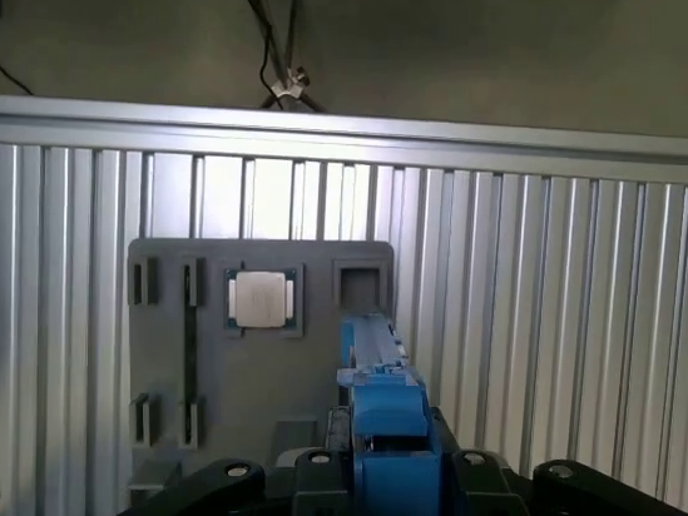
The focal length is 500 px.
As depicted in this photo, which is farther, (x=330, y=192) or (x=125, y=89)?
(x=125, y=89)

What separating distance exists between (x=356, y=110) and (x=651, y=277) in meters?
0.91

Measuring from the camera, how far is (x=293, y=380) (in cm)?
38.9

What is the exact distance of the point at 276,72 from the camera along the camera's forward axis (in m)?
0.78

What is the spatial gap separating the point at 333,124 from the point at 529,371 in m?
0.26

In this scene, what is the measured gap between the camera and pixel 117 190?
1.267 ft

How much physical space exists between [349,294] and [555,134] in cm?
21.0

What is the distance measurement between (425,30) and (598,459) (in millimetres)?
1085

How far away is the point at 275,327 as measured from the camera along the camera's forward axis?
0.38 metres

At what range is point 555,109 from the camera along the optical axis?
1.23 m

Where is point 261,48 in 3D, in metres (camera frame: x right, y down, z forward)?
(-0.201, -0.508, 1.205)

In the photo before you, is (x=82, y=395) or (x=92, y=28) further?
(x=92, y=28)

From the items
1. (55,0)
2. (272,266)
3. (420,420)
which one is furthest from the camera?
(55,0)

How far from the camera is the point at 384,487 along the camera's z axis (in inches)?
4.26

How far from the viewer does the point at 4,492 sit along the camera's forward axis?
0.39m

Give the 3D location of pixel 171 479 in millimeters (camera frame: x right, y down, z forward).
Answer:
(-132, 168, 369)

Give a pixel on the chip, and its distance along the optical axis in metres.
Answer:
(262,298), 0.371 metres

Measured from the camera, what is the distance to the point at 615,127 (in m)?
1.24

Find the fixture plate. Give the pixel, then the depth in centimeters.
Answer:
(262, 392), 38.9 centimeters
